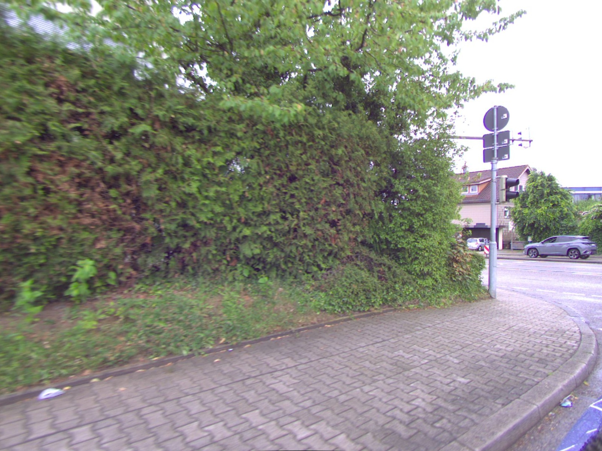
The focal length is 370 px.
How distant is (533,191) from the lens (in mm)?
34975

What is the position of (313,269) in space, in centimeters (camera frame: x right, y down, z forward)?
(18, 61, 546)

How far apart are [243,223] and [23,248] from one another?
2.30 m

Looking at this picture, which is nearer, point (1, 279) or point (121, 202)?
point (1, 279)

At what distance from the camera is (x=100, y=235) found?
3814mm

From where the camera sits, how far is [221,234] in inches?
184

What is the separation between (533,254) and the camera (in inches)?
1113

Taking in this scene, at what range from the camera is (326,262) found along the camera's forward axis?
18.4ft

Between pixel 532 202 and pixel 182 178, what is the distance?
38.2 metres

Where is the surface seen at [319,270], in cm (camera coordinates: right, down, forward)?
(27, 63, 545)

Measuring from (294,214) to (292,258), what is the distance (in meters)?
0.65

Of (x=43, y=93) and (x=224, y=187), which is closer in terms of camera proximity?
(x=43, y=93)

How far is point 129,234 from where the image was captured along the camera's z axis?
13.3ft

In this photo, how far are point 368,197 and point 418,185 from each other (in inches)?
33.8

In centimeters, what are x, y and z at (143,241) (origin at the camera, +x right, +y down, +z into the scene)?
(-200, 19, 474)

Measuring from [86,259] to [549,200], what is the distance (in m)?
39.3

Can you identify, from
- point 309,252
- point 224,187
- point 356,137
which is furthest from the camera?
point 356,137

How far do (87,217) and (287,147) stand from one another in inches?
97.2

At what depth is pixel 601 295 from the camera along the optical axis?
383 inches

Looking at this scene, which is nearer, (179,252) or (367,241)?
(179,252)

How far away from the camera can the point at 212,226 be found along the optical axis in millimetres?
4636

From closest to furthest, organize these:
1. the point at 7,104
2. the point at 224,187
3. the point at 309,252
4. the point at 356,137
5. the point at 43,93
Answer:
the point at 7,104 < the point at 43,93 < the point at 224,187 < the point at 309,252 < the point at 356,137

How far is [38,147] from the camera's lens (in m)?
3.43
